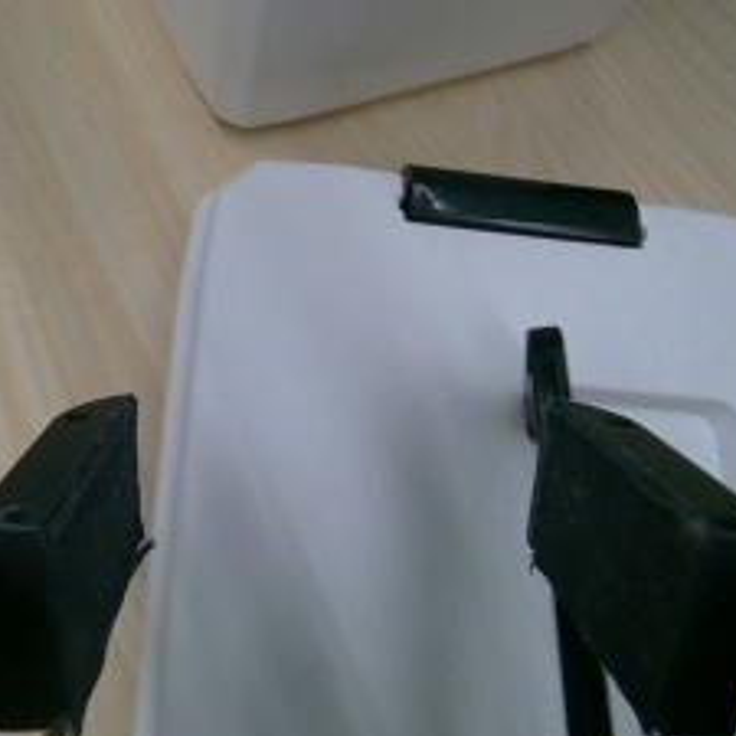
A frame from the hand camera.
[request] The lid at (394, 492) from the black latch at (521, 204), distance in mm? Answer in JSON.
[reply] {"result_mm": 89}
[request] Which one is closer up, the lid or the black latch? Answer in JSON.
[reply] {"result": "lid"}
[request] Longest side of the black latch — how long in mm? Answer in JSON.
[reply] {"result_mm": 67}
